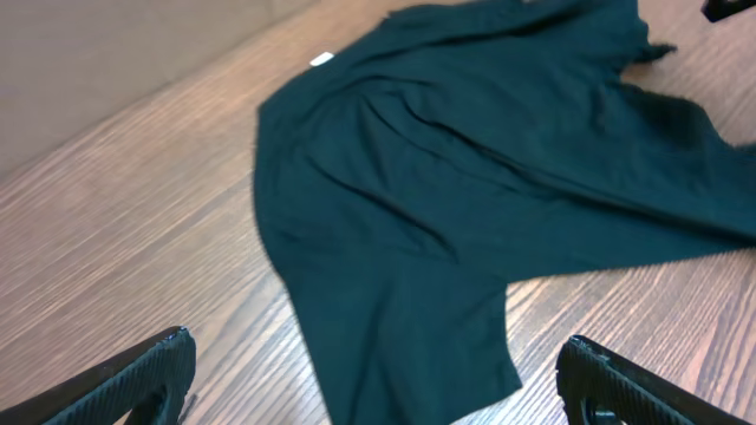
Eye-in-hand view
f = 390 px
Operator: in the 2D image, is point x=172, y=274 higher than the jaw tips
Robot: Yes.
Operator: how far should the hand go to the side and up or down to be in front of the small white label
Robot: You point straight at the small white label after moving 62 mm to the left and 42 mm up.
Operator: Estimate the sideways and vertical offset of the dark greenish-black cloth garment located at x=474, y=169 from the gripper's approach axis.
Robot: Aligning the claw with the dark greenish-black cloth garment located at x=474, y=169 in the tool frame takes 91 mm to the right and 53 mm down.
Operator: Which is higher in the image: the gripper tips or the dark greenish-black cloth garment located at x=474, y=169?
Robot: In the image, the dark greenish-black cloth garment located at x=474, y=169 appears higher than the gripper tips.
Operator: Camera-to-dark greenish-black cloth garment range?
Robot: The distance from the camera to the dark greenish-black cloth garment is 371 mm.
